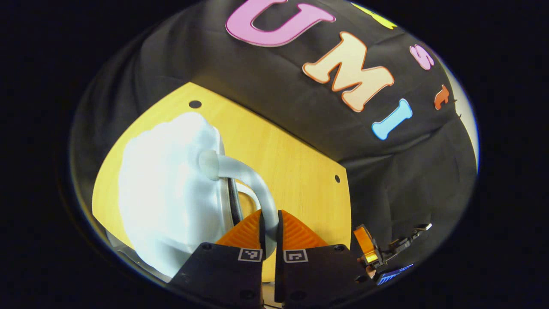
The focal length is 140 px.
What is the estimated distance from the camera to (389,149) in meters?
0.634

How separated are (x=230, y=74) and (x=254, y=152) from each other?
1.227 ft

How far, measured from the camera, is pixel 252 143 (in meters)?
0.518

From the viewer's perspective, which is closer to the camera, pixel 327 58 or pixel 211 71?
pixel 327 58

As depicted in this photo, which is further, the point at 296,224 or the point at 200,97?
the point at 200,97

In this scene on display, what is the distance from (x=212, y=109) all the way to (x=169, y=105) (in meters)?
0.188

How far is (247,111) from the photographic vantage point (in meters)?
0.595

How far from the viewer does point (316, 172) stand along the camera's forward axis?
0.647 m

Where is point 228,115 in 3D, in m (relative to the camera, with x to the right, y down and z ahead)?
(-0.188, -0.191, 0.520)

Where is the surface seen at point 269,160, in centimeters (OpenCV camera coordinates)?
(-1.9, 1.6, 52.0)

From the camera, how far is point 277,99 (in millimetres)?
517

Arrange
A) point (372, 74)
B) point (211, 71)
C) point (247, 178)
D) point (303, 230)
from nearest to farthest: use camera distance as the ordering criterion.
1. point (303, 230)
2. point (247, 178)
3. point (372, 74)
4. point (211, 71)

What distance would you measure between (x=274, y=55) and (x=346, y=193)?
2.811 ft

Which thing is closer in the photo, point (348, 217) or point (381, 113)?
point (381, 113)

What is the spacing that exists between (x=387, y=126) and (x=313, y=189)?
0.536 meters

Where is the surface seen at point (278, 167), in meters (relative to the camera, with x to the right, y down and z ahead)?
(0.017, 0.046, 0.529)

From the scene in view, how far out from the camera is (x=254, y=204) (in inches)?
15.16

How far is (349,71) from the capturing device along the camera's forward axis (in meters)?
0.342

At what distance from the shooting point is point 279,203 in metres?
0.448

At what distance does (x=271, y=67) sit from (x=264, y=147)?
35.4cm

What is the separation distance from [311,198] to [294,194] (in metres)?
0.098

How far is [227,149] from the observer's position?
0.443m

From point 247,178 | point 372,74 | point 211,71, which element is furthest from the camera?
point 211,71
